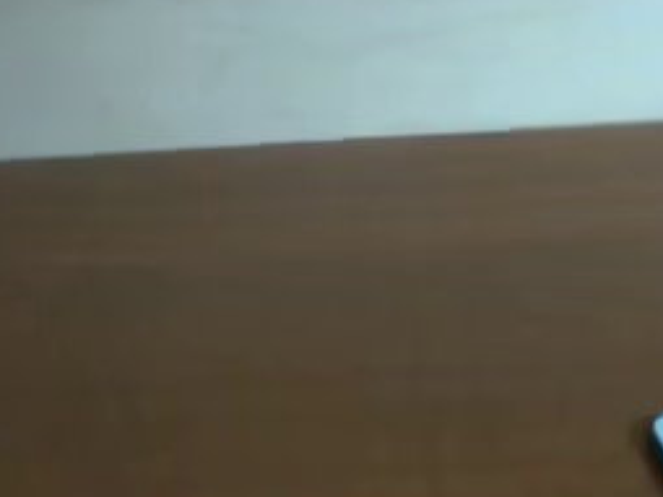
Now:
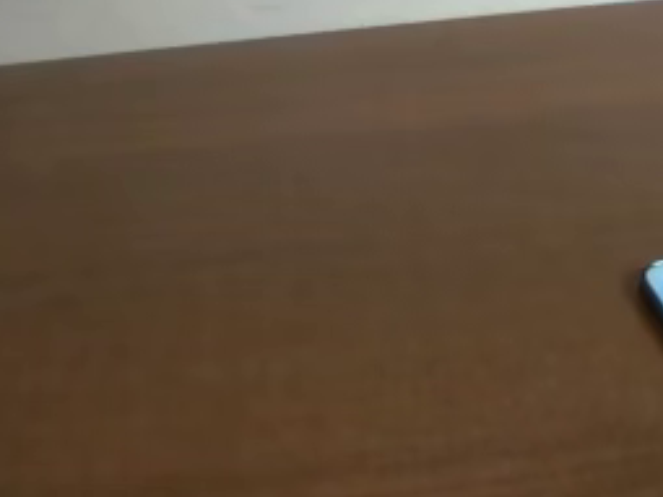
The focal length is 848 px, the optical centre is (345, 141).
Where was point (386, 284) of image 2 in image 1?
[384, 422]
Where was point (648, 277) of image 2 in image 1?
[656, 427]
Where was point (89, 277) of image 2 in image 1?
[80, 398]
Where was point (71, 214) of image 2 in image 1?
[65, 327]
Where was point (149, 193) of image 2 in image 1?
[146, 308]
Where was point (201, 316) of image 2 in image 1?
[193, 448]
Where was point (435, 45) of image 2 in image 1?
[440, 161]
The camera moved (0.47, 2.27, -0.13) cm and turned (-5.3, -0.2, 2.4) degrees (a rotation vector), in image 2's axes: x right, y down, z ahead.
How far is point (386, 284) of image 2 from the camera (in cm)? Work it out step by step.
In image 1: (384, 422)
Lens distortion: small
With the camera's turn undone = (384, 422) rotated by (5.3, 0.2, -2.4) degrees = (396, 335)
Disparity in y = 335 - 284 = 51 px
Pixels from centre = 335 - 141 = 194 px
Depth = (focal length · move down - pixels from centre · move ahead) / disparity = (848 · 2.27 - 194 · (-0.13)) / 51 = (1924.96 - (-25.22)) / 51 = 1950.18 / 51 = 38.2 cm
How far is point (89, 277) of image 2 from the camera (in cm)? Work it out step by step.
In image 1: (80, 398)
Lens distortion: small
With the camera's turn undone = (80, 398) rotated by (5.3, 0.2, -2.4) degrees = (99, 325)
Disparity in y = 325 - 277 = 48 px
Pixels from centre = 325 - 141 = 184 px
Depth = (focal length · move down - pixels from centre · move ahead) / disparity = (848 · 2.27 - 184 · (-0.13)) / 48 = (1924.96 - (-23.92)) / 48 = 1948.88 / 48 = 40.6 cm
